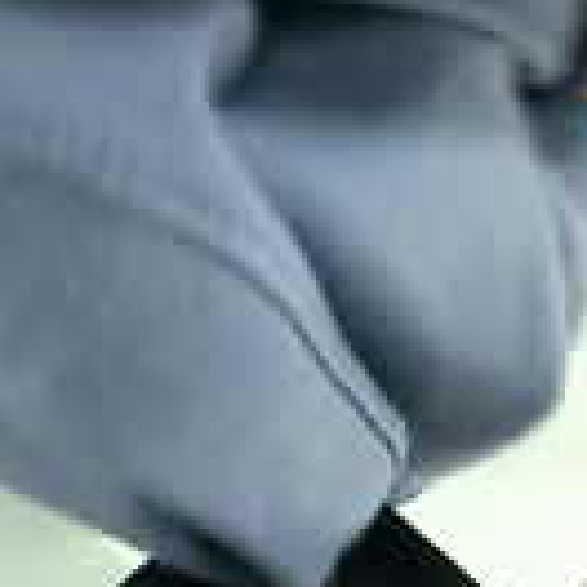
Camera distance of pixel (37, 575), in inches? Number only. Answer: 8.7
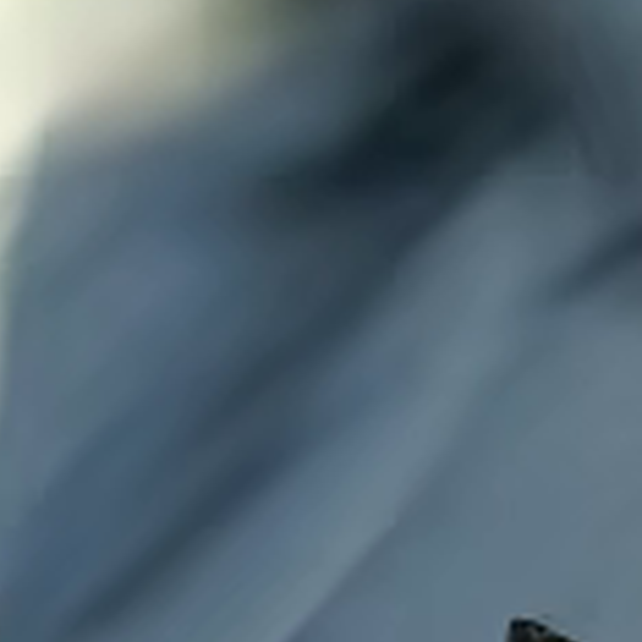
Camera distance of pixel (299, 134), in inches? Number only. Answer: 11.1
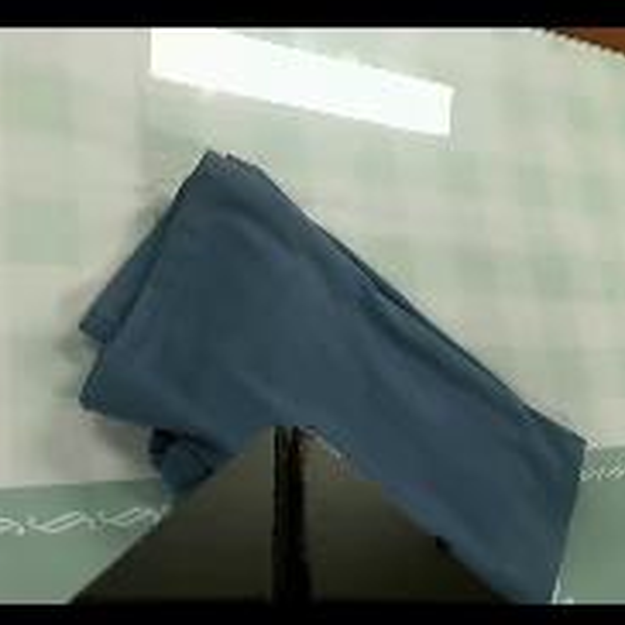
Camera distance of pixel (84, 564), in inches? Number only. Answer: 15.5
